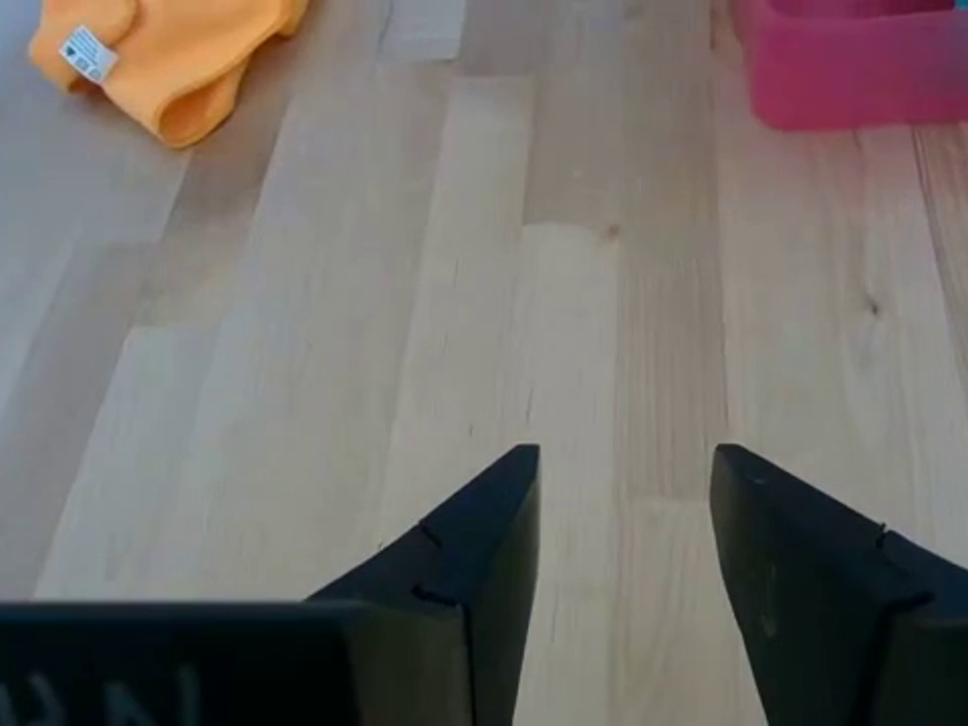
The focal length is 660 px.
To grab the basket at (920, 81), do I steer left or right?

right

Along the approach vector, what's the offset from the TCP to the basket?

22 centimetres

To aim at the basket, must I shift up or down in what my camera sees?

up

